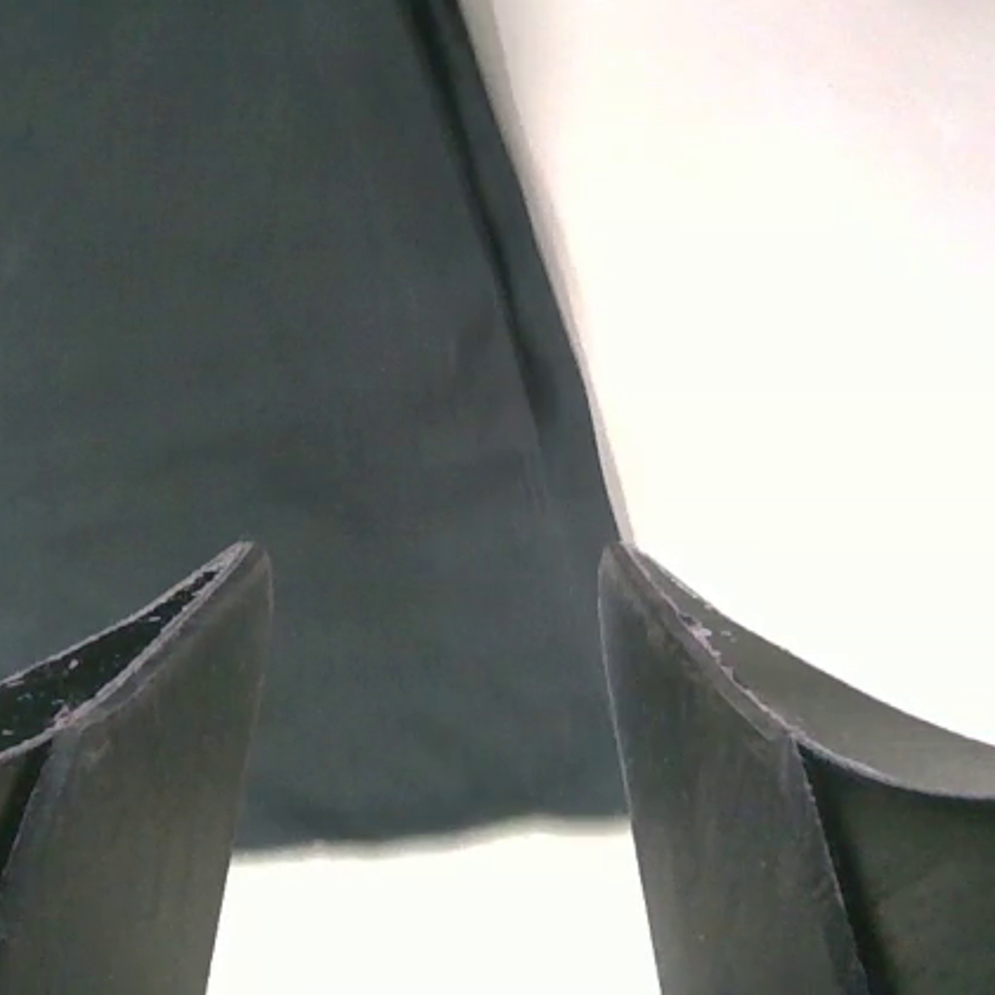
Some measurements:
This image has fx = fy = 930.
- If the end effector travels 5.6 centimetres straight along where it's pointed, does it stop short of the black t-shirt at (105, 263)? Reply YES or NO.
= YES
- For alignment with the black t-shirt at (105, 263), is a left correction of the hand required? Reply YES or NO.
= YES
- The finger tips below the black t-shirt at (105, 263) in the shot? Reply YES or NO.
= YES
